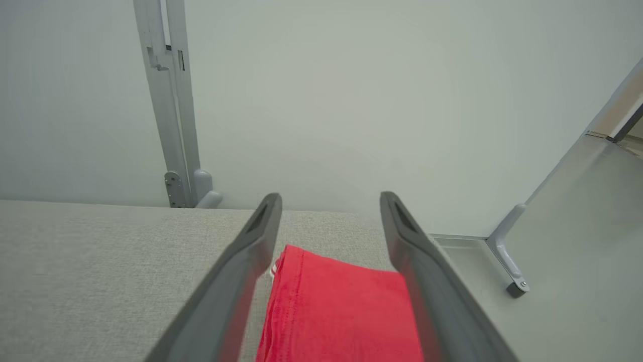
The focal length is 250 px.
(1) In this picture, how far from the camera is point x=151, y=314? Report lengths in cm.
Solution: About 20.0 centimeters.
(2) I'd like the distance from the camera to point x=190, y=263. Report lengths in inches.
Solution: About 9.7 inches.
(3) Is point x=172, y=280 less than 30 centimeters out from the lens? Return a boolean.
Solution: True
